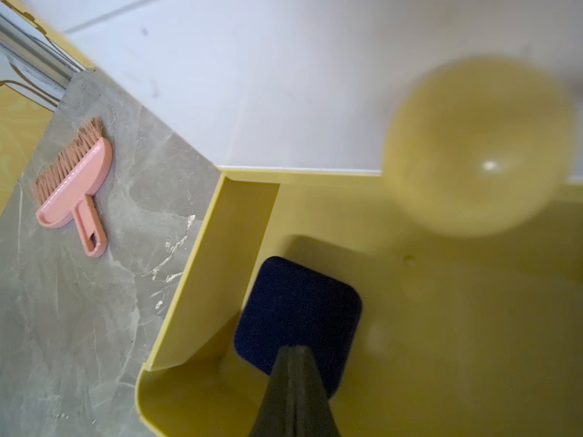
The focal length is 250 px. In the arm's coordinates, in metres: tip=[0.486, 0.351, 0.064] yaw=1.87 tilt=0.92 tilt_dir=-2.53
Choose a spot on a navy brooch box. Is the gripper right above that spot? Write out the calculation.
Navy brooch box: at (296, 302)
Where the gripper would land: (311, 354)
Offset right in the image ≈ -0.007 m
Offset up in the image ≈ 0.022 m
Image right, in the arm's axes = (cos(yaw), sin(yaw)) = (cos(1.87), sin(1.87)) = (-0.295, 0.956)
Image up, in the arm's axes = (-sin(yaw), cos(yaw)) = (-0.956, -0.295)
Move = offset right × image right + offset up × image up = -0.007 × (-0.295, 0.956) + 0.022 × (-0.956, -0.295) = (-0.019, -0.013) m
Goal = tip + move = (0.486, 0.351) + (-0.019, -0.013) = (0.467, 0.338) m
Distance to move = √((-0.019)² + (-0.013)²) = 0.023 m
Lined up (within 0.02 m)? 0.023 ≥ 0.02, so no
